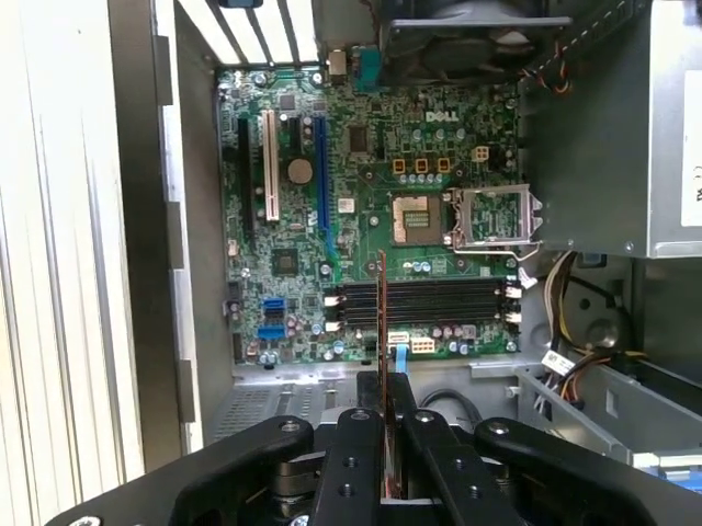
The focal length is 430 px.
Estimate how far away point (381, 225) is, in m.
0.36
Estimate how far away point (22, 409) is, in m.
0.38
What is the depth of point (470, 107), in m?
0.35
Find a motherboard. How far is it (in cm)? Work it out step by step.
Pixel: (344, 169)
Edges: (366, 52), (376, 351)
Apparent span = sqrt((376 - 366)^2 + (351 - 52)^2) = 299 px
True span: about 23.4 cm
Distance = focal length * true span / apparent span = 430 * 23.4 / 299 = 33.7 cm
